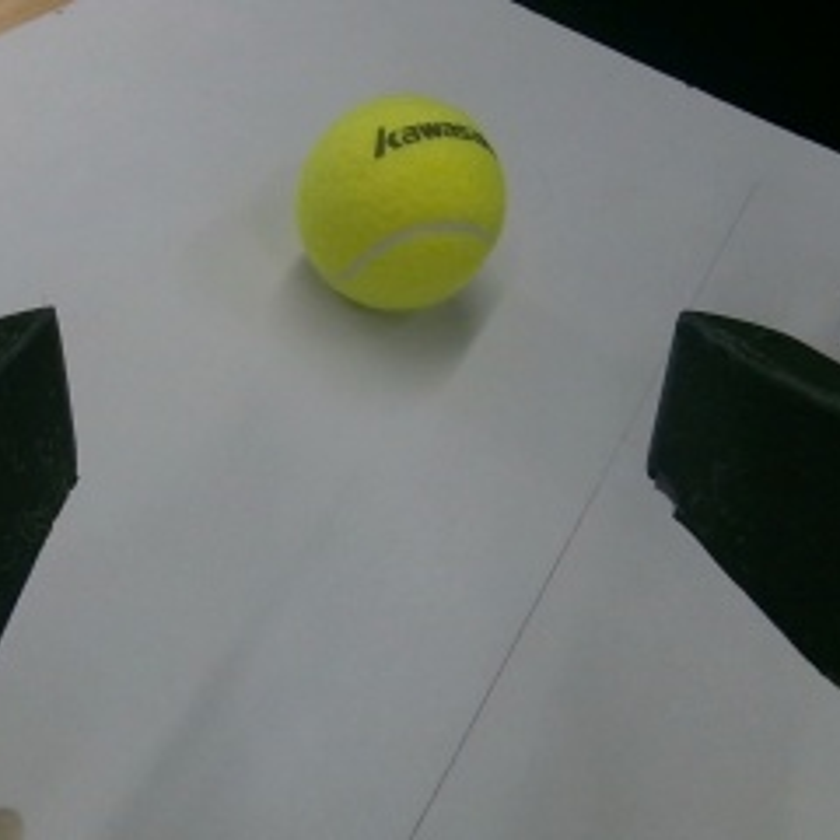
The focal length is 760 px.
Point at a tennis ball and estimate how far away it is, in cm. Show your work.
Position in the image: (400, 215)
Edges: (400, 96), (400, 309)
Size in the image = 309 − 96 = 213 px
True size ≈ 6.3 cm
Depth = focal length × true size / size in the image = 760 × 6.3 / 213 = 22.5 cm
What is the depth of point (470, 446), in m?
0.233
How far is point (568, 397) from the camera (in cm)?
25.3
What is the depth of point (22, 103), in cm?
30.1
